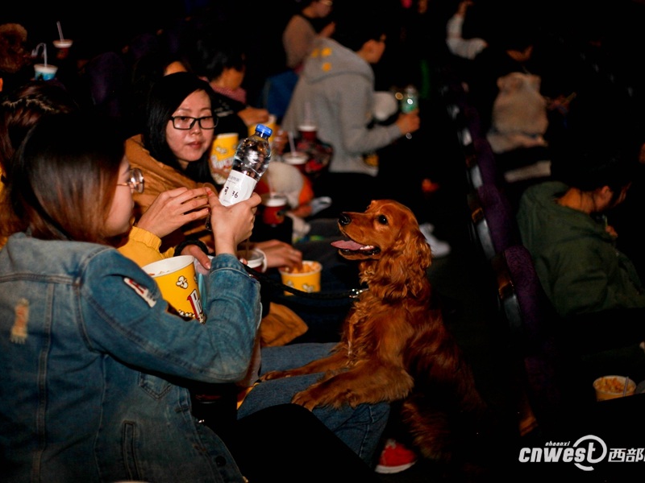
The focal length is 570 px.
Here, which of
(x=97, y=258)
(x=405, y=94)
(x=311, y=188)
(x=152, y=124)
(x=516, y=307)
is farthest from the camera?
(x=405, y=94)

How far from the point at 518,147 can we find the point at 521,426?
3.14 meters

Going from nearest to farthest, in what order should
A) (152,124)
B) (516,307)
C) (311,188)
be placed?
1. (516,307)
2. (152,124)
3. (311,188)

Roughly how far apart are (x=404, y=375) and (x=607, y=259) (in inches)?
44.5

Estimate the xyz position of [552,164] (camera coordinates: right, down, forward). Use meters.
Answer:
(1.19, -0.40, 2.97)

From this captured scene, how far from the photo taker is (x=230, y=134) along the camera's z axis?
2889 mm

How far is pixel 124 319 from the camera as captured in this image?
115 cm

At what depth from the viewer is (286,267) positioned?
2780 mm

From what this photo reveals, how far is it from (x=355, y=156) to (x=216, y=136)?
172 centimetres

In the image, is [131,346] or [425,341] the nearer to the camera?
[131,346]

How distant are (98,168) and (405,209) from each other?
1312mm

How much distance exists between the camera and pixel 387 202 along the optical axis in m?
2.27

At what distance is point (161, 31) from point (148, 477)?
4.88 meters

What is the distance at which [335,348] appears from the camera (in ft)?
7.64

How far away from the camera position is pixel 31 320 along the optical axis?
1.14 meters

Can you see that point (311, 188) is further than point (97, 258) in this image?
Yes

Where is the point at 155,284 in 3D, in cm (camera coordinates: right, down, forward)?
(-37, 9, 124)

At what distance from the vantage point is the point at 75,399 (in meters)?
1.20

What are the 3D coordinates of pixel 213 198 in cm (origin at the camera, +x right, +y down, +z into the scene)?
(-31, -12, 158)

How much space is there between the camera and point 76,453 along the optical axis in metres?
1.24

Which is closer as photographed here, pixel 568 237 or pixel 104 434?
pixel 104 434

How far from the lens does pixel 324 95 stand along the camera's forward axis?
416 cm

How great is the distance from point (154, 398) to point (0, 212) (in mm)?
545
